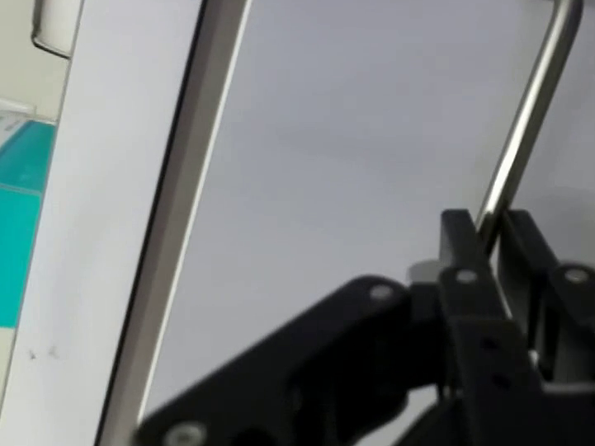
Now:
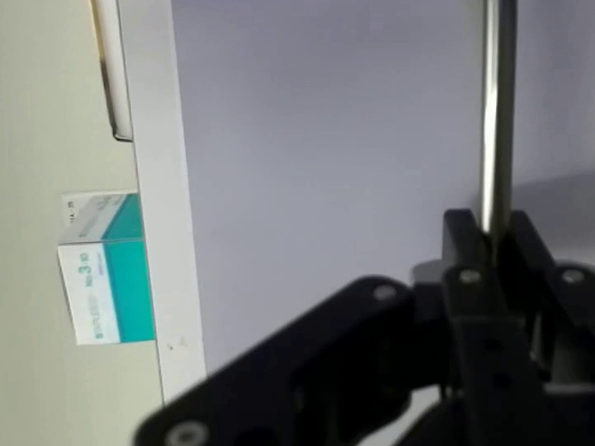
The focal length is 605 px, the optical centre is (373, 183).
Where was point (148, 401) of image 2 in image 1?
out of view
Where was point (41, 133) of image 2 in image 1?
out of view
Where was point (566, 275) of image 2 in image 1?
on the gripper
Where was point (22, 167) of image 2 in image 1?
out of view
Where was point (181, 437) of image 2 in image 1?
on the gripper
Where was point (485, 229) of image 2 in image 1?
moved
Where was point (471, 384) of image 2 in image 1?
on the gripper
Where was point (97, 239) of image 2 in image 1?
out of view
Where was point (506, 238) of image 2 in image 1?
on the gripper
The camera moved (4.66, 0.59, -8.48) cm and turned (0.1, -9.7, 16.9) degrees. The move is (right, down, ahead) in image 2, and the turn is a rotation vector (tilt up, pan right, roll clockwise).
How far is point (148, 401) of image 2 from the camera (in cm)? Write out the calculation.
In image 1: out of view, so can't triangulate
Depth by eye ≈ 101.7 cm
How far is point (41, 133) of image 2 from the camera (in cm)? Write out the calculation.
In image 1: out of view, so can't triangulate
Depth by eye ≈ 87.6 cm
